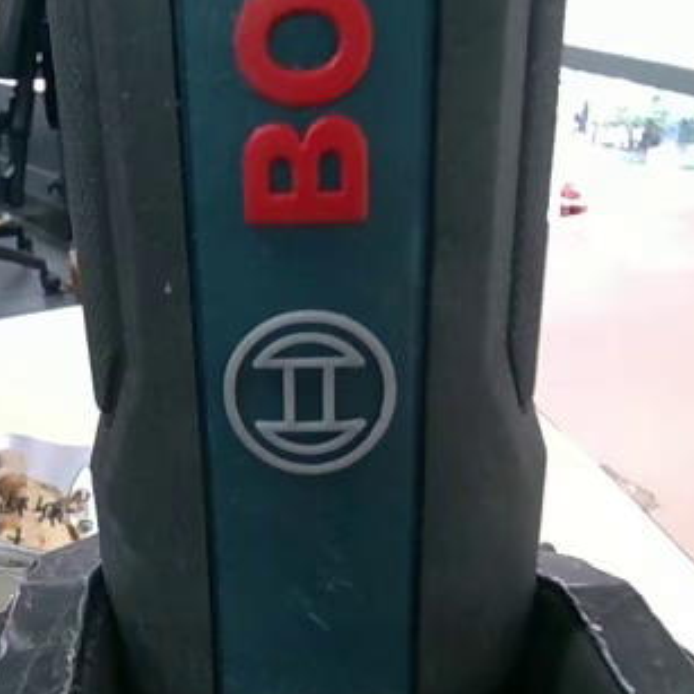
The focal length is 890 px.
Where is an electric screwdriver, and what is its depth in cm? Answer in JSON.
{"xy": [313, 107], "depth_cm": 5.7}
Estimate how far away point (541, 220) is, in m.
0.064
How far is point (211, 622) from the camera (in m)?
0.068
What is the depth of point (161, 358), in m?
0.063
